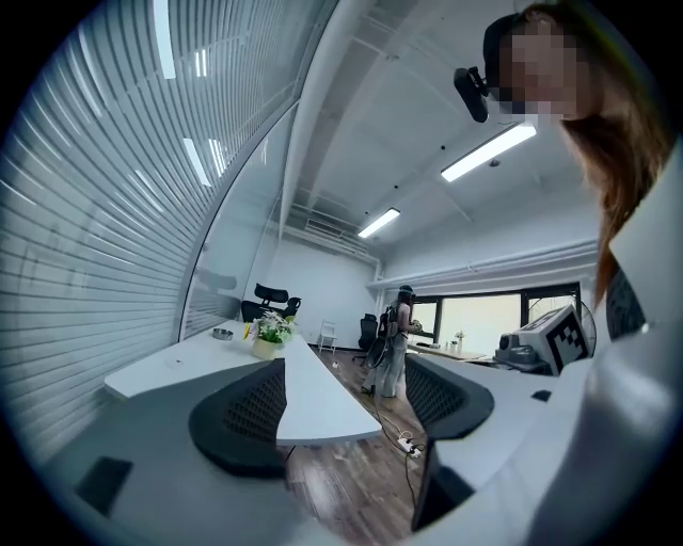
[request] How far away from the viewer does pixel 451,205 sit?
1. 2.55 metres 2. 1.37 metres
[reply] 1.
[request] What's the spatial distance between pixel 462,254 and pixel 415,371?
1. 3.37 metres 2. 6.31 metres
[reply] 1.
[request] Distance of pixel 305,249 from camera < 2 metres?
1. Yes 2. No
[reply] 2.
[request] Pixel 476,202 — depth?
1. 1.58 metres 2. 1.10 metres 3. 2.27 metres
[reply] 3.
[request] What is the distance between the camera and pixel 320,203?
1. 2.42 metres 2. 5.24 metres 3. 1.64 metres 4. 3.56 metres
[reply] 4.
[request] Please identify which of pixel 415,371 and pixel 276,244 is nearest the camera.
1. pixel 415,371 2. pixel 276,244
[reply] 1.
